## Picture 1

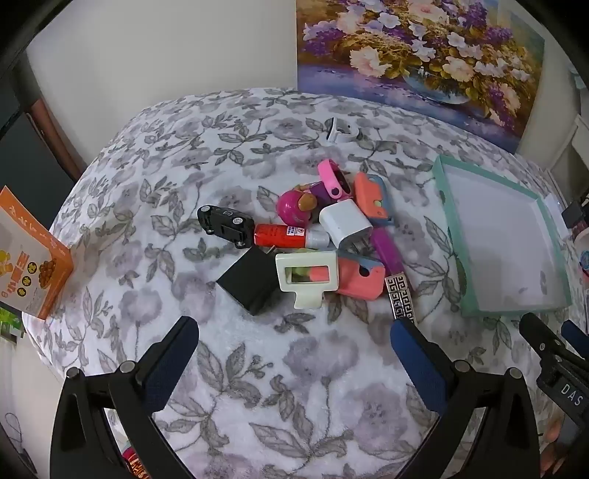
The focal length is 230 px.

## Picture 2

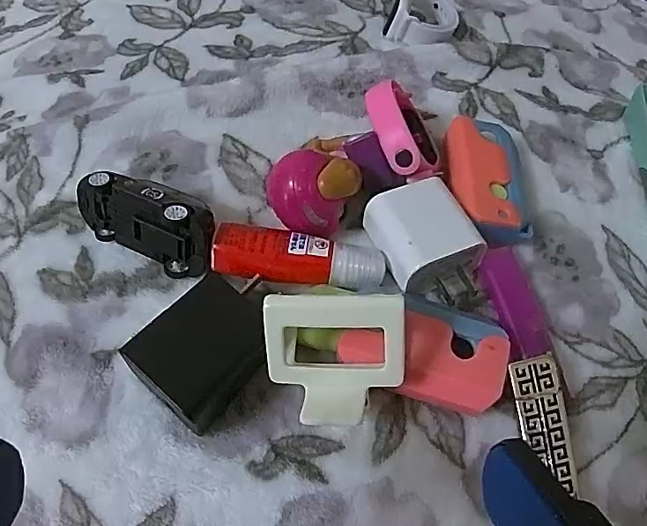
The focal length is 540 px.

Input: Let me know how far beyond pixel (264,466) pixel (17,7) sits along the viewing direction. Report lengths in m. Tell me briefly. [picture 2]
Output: I'd say 0.163 meters.
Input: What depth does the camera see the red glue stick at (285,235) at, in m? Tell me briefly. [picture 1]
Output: Estimated at 0.224 meters.
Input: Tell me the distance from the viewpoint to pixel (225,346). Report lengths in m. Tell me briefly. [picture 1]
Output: Its depth is about 0.195 meters.
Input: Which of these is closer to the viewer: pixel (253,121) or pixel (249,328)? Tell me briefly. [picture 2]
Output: pixel (249,328)
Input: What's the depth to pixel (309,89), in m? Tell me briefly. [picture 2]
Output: 0.303 meters from the camera.
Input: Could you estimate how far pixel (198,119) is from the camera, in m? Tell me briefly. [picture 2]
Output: I'd say 0.290 meters.
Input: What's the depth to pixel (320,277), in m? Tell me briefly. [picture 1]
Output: Estimated at 0.201 meters.
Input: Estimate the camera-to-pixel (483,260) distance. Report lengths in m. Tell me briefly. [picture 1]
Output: The camera is 0.217 meters from pixel (483,260).
